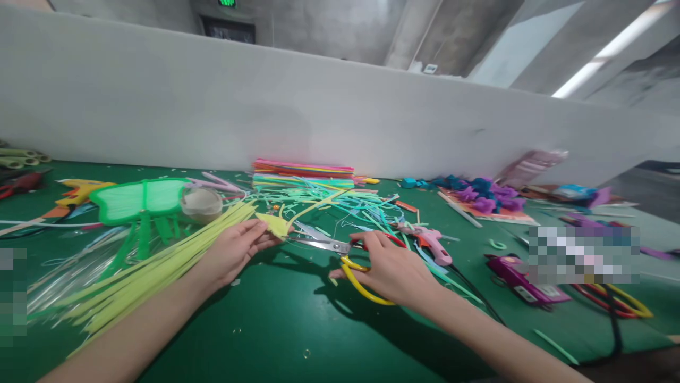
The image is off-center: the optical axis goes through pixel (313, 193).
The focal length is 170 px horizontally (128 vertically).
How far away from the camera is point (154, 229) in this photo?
0.331 m

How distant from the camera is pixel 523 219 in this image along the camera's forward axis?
0.539m

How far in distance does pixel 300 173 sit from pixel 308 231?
23.4 centimetres

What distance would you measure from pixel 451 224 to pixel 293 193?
0.458 meters

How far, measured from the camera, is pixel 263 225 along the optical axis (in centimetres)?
27.2

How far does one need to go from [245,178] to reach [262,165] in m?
0.102

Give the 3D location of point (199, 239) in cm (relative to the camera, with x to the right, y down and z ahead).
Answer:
(-21.1, 11.3, 31.5)

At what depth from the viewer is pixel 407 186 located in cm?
63.7

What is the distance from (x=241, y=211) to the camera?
39.7 cm

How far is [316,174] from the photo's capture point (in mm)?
519

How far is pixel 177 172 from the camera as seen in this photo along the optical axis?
52.9 cm

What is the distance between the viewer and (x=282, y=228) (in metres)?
0.278

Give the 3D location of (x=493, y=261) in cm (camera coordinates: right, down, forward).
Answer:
(37.7, 18.6, 35.4)

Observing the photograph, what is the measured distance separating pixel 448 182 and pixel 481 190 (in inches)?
4.01

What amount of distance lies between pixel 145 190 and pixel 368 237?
0.517 meters

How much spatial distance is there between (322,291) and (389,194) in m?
0.434

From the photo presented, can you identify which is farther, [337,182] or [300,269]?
[337,182]

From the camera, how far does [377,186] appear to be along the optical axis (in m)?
0.624

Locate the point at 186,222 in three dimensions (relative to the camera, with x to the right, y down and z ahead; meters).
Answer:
(-0.272, 0.082, 0.364)
